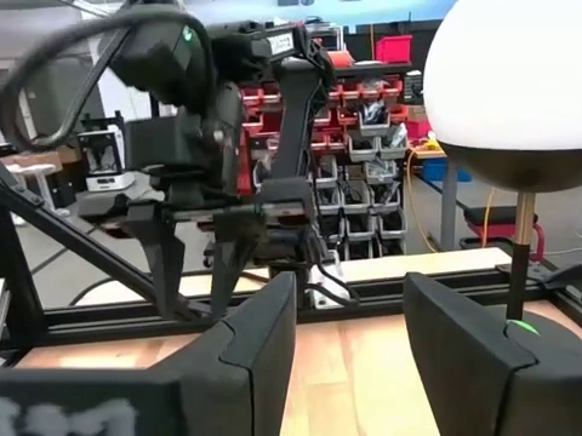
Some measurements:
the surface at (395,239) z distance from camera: 2.212 m
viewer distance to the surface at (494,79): 0.289 m
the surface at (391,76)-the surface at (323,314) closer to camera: the surface at (323,314)
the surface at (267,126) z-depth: 2.178 m
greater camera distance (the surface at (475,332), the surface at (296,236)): the surface at (296,236)
